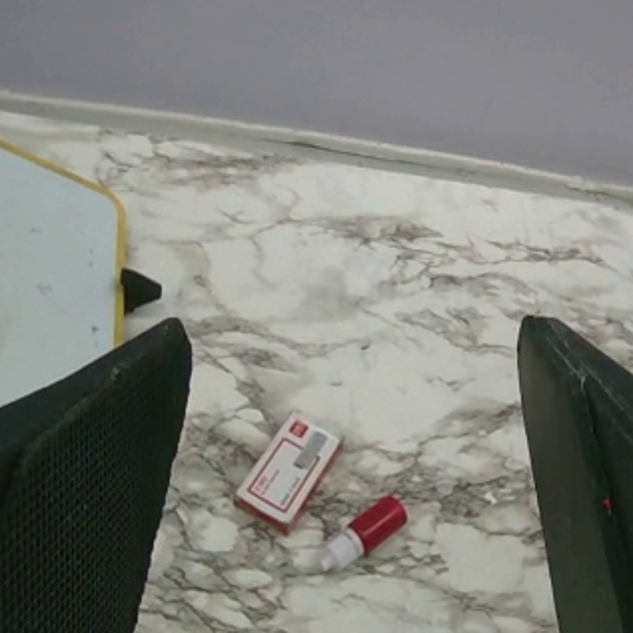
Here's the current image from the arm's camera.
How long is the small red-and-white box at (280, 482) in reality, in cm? 6.5 cm
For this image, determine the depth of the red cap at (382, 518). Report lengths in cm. 45.8 cm
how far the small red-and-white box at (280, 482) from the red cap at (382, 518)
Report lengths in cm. 6.4 cm
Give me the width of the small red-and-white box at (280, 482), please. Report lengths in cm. 3.9 cm
